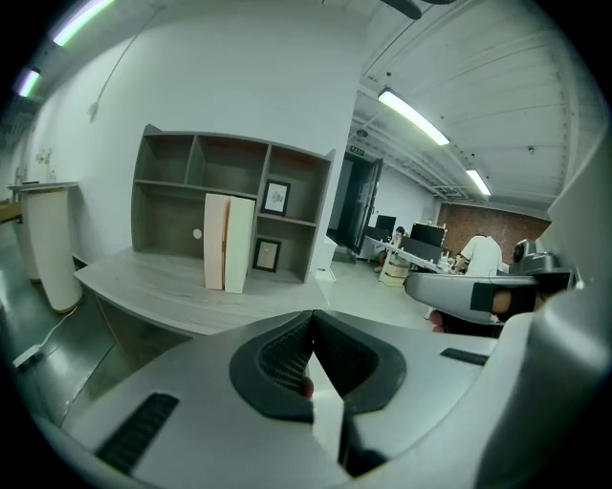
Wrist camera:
Along the camera's viewing axis, pixel <337, 166> is 0.67 meters out.
From where the picture was taken, pixel <418, 215> is about 3.96 meters away.
From the viewpoint of this photo, pixel <199, 236> is 0.62 meters away.
From the camera, pixel <370, 162> is more distant than pixel <390, 252> by 0.47 meters.
